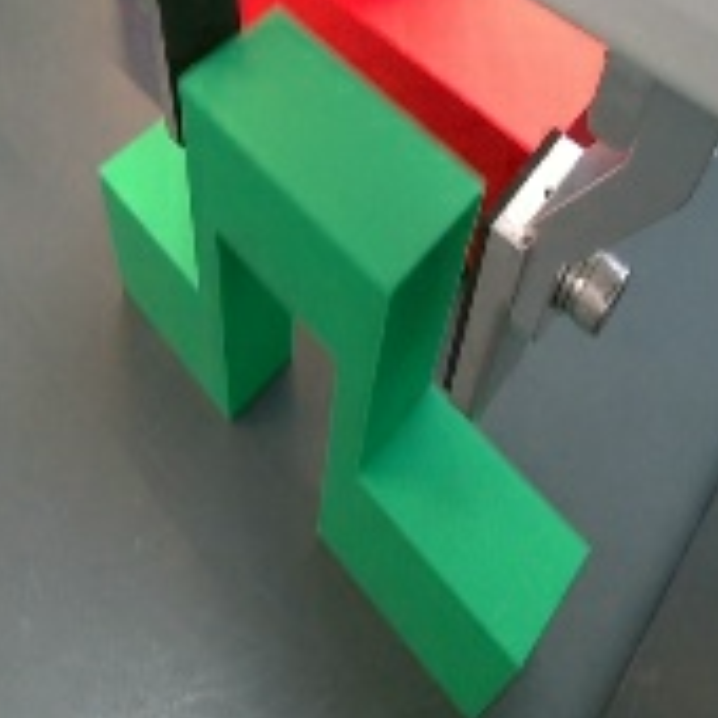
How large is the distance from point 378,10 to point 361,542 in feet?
0.454

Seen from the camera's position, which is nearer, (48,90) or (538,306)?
(538,306)

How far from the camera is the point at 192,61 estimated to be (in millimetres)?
152

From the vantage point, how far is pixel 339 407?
155 millimetres

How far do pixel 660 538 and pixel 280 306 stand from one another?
134 millimetres

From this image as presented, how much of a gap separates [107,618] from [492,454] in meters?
0.115

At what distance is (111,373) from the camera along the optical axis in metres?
0.221

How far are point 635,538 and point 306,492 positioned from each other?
0.347 ft

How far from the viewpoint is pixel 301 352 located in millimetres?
234

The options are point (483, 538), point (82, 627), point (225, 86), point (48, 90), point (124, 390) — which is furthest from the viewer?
point (48, 90)

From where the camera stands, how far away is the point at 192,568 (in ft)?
0.644

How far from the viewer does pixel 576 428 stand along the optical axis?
0.766 feet

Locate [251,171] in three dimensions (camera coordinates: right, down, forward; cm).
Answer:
(-2.2, -2.9, 13.5)

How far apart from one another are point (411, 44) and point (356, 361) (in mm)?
118

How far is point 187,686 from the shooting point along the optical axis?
0.182m

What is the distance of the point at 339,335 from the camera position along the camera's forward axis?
0.140 metres

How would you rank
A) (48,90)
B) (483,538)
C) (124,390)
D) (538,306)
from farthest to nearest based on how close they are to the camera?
(48,90) > (124,390) > (483,538) > (538,306)

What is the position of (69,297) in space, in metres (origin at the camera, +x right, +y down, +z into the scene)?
(-0.106, -0.017, 0.232)

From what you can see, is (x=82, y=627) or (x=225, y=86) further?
(x=82, y=627)

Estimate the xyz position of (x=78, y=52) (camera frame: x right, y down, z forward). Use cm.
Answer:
(-12.8, -10.5, 28.9)

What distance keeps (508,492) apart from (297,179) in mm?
81

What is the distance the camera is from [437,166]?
136 mm

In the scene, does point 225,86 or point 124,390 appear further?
point 124,390
